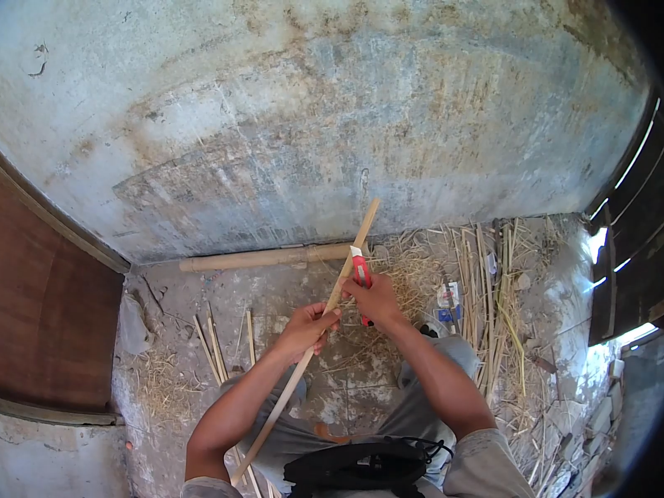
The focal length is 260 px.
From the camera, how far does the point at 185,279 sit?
103.6 centimetres

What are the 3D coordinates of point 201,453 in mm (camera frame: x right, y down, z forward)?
(-196, 333, 273)

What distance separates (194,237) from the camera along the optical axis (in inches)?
37.40

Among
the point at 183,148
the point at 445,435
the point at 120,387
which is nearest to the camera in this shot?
the point at 445,435

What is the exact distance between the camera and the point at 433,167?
0.735 meters

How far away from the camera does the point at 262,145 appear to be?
2.034ft

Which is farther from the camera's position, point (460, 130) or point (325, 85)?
point (460, 130)

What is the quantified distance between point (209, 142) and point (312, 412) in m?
0.919

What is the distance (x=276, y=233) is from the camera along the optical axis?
0.994 m

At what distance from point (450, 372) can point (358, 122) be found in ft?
1.904

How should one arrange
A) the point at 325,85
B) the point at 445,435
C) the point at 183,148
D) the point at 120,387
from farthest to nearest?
the point at 120,387
the point at 183,148
the point at 325,85
the point at 445,435

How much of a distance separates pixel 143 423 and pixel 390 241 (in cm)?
139.7

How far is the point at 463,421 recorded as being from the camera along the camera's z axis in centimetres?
29.7

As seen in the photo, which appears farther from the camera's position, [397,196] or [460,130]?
[397,196]

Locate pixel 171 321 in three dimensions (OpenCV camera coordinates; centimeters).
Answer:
(-71.6, 33.2, 95.9)

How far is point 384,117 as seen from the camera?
0.579 metres

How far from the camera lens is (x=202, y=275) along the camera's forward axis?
3.432 ft

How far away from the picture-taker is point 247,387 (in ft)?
1.184

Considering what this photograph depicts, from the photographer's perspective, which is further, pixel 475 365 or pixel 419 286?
pixel 419 286

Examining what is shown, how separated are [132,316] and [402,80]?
137.3 centimetres

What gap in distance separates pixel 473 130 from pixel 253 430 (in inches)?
35.74

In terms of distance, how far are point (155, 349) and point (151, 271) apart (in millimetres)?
419

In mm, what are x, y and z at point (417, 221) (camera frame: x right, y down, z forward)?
(351, -109, 1005)
